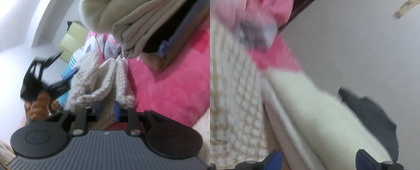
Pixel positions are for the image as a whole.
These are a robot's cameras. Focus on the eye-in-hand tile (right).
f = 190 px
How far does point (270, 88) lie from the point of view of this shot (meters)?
Around 0.3 metres
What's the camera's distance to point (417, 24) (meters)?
Around 1.4 metres
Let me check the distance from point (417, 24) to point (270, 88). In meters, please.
Around 1.5 metres
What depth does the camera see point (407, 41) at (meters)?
Around 1.4 metres
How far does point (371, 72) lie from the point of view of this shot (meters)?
Around 1.5 metres
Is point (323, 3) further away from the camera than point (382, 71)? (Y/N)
Y
